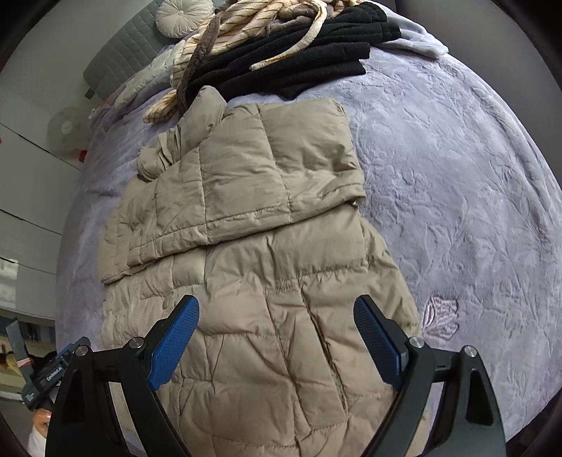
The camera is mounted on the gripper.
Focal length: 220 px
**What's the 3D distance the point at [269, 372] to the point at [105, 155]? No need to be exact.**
around 99 centimetres

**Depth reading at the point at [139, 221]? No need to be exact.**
around 31 centimetres

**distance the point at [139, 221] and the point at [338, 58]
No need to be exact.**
around 44 centimetres

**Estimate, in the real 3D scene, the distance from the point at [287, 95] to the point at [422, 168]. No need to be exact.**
around 25 centimetres

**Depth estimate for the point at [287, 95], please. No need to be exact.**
around 31 centimetres

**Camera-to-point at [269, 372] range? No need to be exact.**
around 17 centimetres

